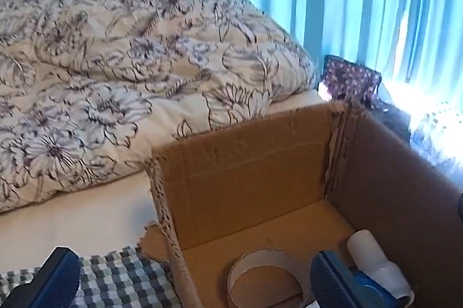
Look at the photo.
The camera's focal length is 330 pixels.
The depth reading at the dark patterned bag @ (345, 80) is 171.8cm.
